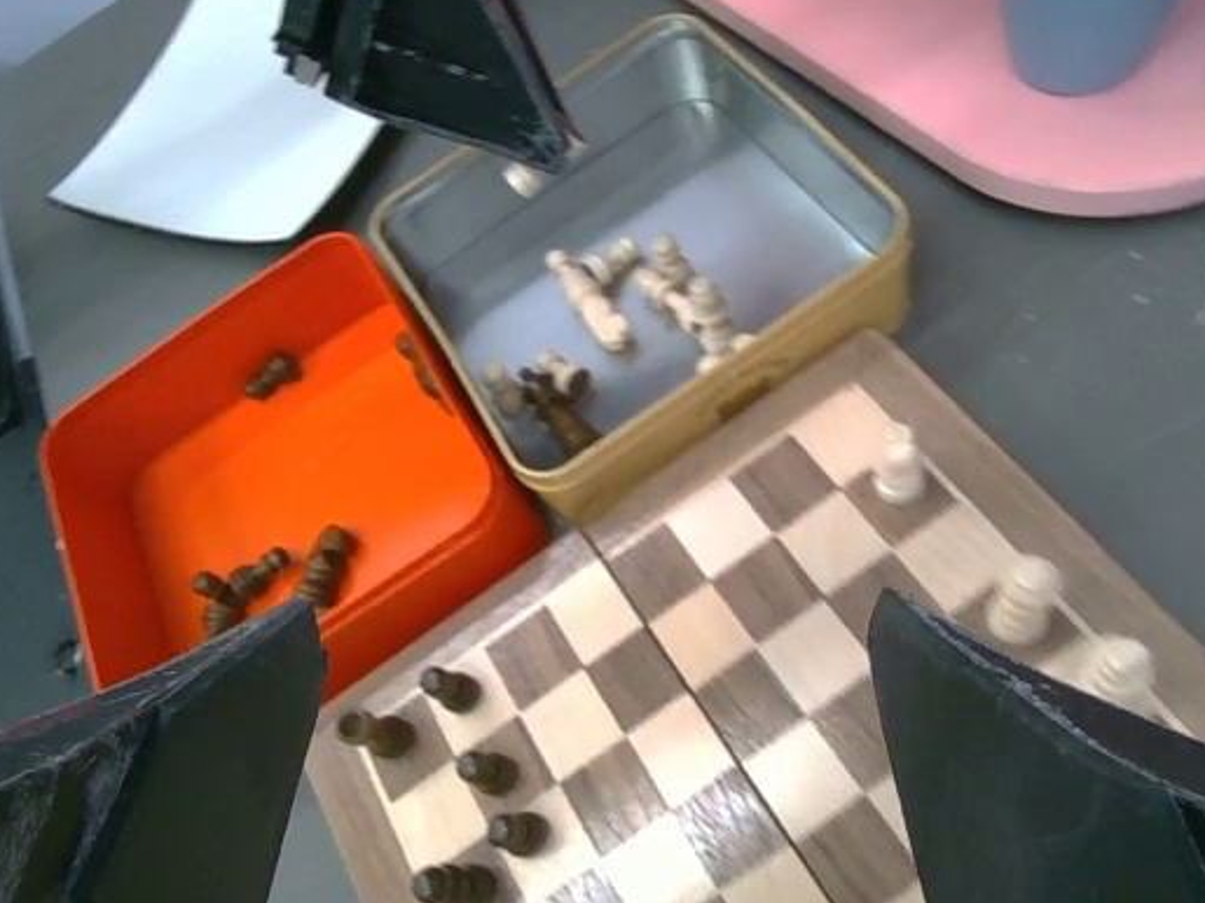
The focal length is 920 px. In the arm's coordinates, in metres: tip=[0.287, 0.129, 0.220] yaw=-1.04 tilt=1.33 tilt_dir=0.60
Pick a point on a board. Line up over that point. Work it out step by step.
Board: at (721, 901)
Going straight down, the gripper lands at: (743, 790)
Gap right in the image ≈ -0.010 m
Gap up in the image ≈ -0.035 m
Image right, in the arm's axes = (cos(yaw), sin(yaw)) = (cos(-1.04), sin(-1.04)) = (0.506, -0.862)
Image up, in the arm's axes = (-sin(yaw), cos(yaw)) = (0.862, 0.506)
Move = gap right × image right + gap up × image up = -0.010 × (0.506, -0.862) + (-0.035) × (0.862, 0.506) = (-0.035, -0.009) m
Target = tip + move = (0.287, 0.129) + (-0.035, -0.009) = (0.252, 0.120) m
Distance to move = √((-0.035)² + (-0.009)²) = 0.036 m
Lined up before the move (within 0.02 m)? 0.036 ≥ 0.02, so no
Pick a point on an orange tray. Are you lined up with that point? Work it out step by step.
Orange tray: at (176, 476)
Going straight down, the gripper lands at: (743, 790)
Gap right in the image ≈ -0.288 m
Gap up in the image ≈ 0.169 m
Image right, in the arm's axes = (cos(yaw), sin(yaw)) = (cos(-1.04), sin(-1.04)) = (0.506, -0.862)
Image up, in the arm's axes = (-sin(yaw), cos(yaw)) = (0.862, 0.506)
Move = gap right × image right + gap up × image up = -0.288 × (0.506, -0.862) + 0.169 × (0.862, 0.506) = (0.000, 0.334) m
Target = tip + move = (0.287, 0.129) + (0.000, 0.334) = (0.287, 0.463) m
Distance to move = √(0.000² + 0.334²) = 0.334 m
Lined up (within 0.02 m)? 0.334 ≥ 0.02, so no
